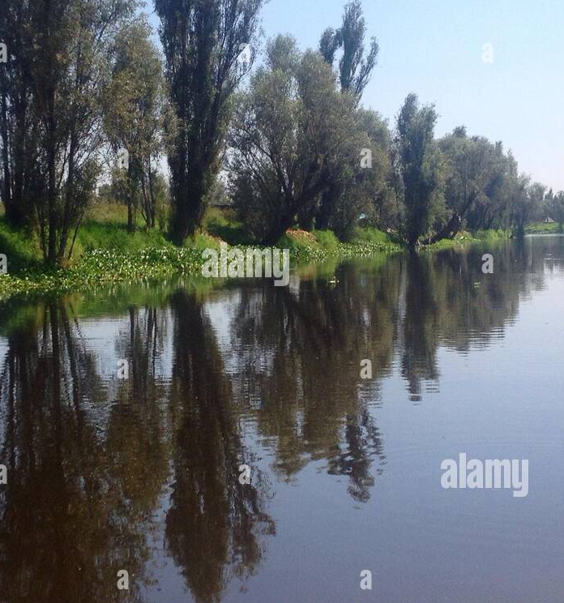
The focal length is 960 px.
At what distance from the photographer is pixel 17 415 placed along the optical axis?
10.4 m

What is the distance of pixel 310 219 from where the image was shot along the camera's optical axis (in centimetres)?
6531

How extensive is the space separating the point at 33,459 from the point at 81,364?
5836mm

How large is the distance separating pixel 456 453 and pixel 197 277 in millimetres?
31096

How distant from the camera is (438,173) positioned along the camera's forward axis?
247 ft

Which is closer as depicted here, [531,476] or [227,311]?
[531,476]

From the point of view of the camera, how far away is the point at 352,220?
6963 cm

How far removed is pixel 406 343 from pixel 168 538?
35.4 ft

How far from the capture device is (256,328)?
19213 mm

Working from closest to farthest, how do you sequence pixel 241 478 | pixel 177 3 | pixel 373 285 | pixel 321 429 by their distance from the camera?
pixel 241 478
pixel 321 429
pixel 373 285
pixel 177 3

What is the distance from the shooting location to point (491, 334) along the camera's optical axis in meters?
17.8

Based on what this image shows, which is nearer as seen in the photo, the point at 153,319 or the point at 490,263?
the point at 153,319

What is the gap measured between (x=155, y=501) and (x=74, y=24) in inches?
1074

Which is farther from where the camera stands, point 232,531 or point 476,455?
point 476,455

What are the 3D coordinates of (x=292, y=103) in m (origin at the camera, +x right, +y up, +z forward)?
(0.57, 11.49, 55.73)

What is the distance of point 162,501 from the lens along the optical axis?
7153 millimetres

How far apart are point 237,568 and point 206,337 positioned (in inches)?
473

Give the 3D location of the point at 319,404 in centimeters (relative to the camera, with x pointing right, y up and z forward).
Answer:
(43, -117, 1095)

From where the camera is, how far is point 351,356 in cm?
1504

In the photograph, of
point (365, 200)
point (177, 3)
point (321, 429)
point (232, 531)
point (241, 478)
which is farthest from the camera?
point (365, 200)

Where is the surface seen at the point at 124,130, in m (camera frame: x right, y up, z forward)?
(-5.70, 6.19, 34.50)

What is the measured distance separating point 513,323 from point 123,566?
1509 cm

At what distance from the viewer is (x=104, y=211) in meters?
44.2
